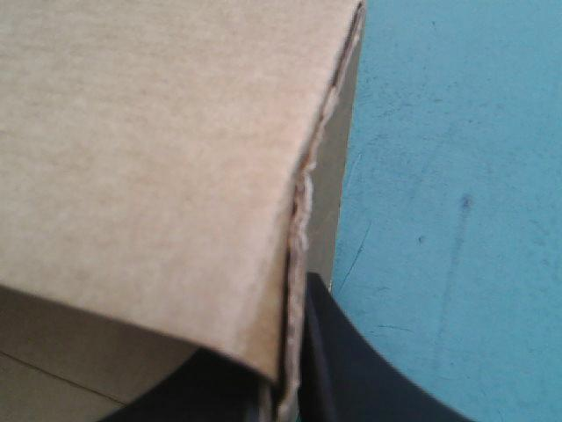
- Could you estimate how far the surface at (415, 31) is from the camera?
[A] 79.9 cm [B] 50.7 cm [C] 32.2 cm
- C
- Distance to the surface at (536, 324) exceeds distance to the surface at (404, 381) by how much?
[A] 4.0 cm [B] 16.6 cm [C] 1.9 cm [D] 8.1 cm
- B
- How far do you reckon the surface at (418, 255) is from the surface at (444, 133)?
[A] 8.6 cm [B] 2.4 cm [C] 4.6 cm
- A
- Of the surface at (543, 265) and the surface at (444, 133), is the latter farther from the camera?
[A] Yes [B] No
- A
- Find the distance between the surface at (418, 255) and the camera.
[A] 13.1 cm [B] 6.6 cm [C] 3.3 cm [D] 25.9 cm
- D
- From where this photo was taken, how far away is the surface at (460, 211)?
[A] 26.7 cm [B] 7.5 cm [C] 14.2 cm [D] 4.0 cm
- A
